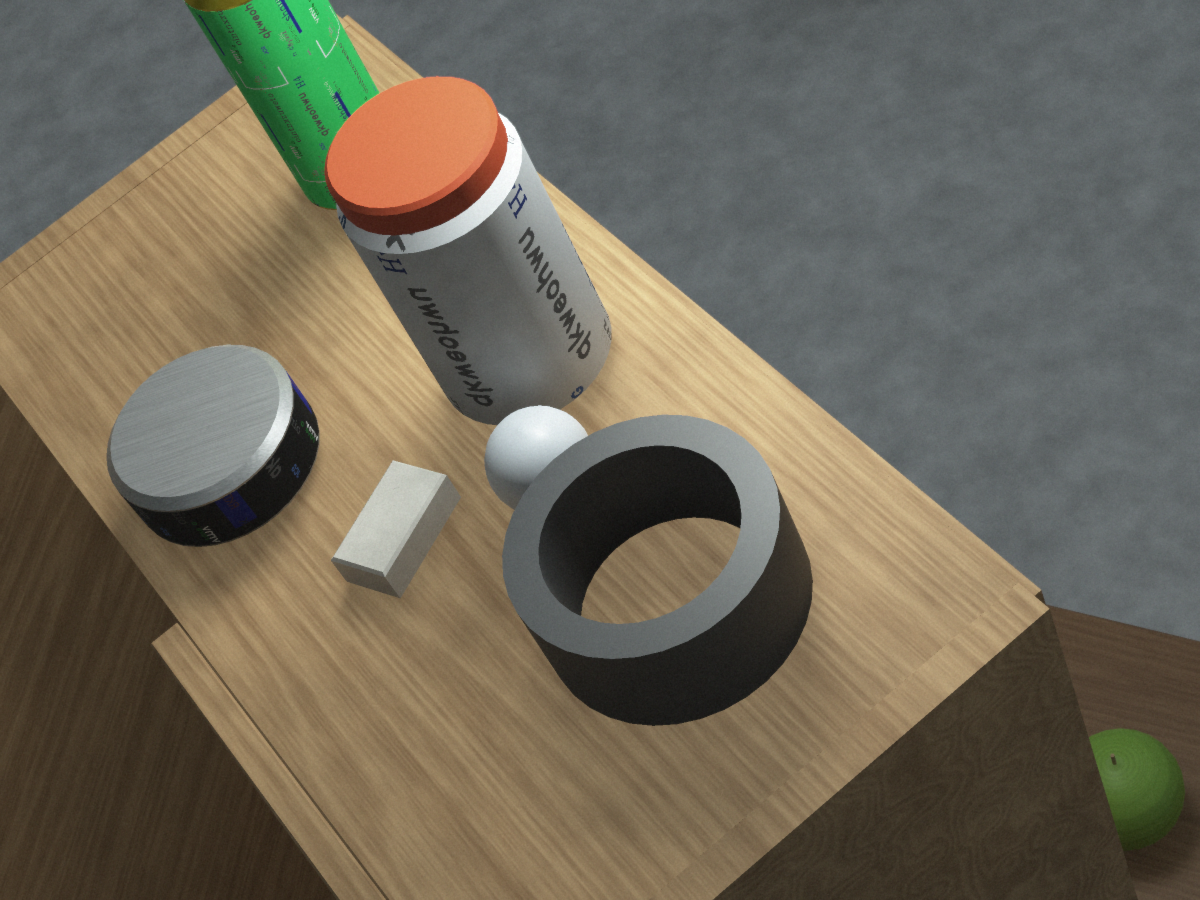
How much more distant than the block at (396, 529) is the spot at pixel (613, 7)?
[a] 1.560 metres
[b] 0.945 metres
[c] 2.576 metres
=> c
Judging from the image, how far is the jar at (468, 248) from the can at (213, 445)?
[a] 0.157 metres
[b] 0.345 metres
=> a
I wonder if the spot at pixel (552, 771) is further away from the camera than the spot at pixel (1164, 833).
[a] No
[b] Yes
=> a
